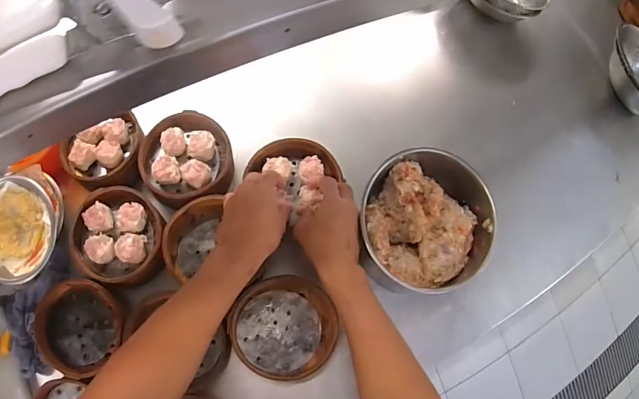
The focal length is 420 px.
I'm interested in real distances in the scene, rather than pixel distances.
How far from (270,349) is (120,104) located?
0.424 metres

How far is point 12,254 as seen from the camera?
1.629 feet

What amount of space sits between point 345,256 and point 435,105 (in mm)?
425

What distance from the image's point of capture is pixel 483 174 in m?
0.697

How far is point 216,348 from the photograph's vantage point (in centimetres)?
53.8

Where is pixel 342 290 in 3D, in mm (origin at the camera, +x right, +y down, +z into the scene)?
(29, 104, 483)

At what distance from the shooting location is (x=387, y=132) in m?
0.751

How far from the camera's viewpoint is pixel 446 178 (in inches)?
26.44

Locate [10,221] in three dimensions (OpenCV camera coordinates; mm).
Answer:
(-455, 37, 503)

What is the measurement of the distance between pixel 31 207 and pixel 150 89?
0.432 meters

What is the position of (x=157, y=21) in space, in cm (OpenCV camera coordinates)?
(-7.1, -8.3, 17.0)

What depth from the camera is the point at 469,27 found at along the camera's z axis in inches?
32.52

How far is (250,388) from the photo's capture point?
59.8 centimetres

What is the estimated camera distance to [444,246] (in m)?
0.577

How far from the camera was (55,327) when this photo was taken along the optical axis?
0.553 meters
